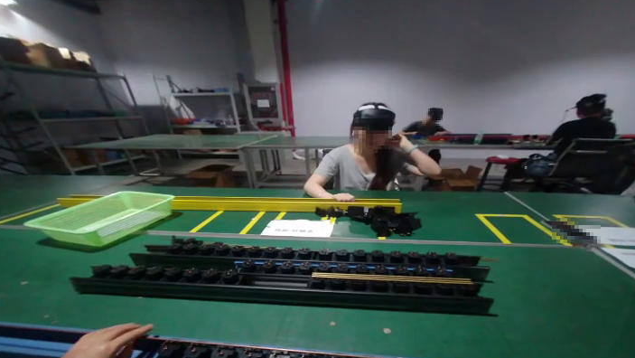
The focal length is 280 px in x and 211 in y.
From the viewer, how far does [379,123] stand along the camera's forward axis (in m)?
1.114

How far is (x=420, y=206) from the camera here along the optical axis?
3.324 feet

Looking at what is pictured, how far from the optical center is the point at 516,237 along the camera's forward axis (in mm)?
762

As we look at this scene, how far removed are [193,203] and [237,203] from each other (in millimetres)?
153

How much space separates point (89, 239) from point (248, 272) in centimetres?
51.8

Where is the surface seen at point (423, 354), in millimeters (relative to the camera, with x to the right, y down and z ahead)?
(172, 370, 371)

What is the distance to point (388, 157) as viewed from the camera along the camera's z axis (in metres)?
1.315

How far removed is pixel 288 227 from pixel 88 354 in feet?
1.985

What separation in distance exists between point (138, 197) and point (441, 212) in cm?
106.8

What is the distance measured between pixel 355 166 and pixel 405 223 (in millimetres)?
544

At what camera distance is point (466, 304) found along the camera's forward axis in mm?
453

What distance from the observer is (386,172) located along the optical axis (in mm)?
1323

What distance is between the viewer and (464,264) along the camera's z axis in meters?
0.563

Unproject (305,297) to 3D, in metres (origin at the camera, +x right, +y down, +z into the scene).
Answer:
(-0.024, 0.289, 0.476)

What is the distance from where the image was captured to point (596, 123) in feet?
6.724

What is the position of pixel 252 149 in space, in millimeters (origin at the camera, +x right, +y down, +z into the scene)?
(-609, -340, 2909)

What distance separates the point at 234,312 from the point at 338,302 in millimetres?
205

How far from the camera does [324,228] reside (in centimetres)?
86.4
